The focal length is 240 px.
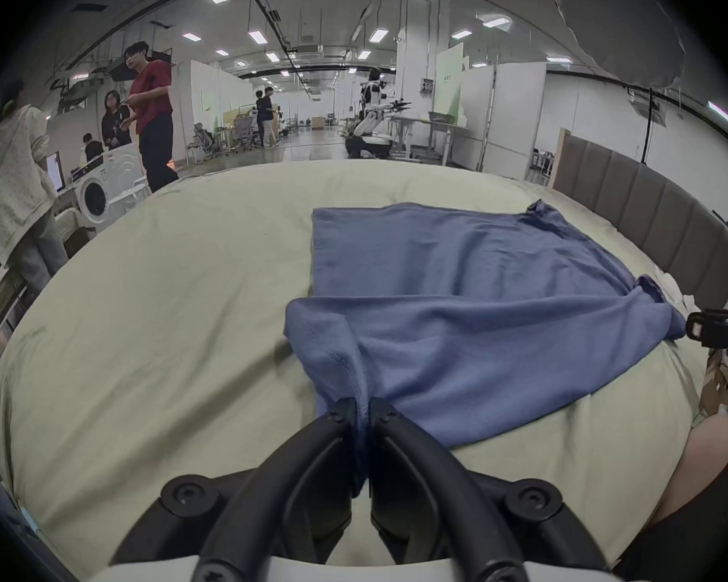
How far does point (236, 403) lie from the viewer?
0.128 meters

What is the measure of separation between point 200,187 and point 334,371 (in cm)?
76.4

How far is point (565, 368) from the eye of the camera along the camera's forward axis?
6.12 inches

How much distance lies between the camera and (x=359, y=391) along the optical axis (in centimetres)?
12.8

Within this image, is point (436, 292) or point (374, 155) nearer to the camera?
point (436, 292)

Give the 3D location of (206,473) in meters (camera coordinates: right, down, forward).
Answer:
(-0.091, 0.104, 0.090)

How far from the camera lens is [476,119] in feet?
9.029

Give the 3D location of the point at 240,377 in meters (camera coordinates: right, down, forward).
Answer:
(-0.084, 0.059, 0.142)

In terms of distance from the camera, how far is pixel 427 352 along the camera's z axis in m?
0.160

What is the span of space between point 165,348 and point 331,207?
0.326 meters

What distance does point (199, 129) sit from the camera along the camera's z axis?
3.988 m

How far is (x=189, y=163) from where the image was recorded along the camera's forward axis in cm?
456.1

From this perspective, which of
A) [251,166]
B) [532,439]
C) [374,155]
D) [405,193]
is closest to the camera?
[532,439]

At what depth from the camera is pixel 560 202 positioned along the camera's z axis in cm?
72.8

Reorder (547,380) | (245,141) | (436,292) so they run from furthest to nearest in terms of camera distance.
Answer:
(245,141) → (436,292) → (547,380)

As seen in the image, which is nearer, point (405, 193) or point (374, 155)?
point (405, 193)

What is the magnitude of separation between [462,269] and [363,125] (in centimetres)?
398.5

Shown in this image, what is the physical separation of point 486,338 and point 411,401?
0.289 feet

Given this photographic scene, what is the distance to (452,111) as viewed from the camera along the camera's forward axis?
2817 millimetres

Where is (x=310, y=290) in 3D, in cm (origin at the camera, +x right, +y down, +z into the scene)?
(-4.9, 0.0, 21.5)

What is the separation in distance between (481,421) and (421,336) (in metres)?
0.076

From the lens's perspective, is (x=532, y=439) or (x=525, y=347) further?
(x=525, y=347)

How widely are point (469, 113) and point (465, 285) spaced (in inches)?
165.03
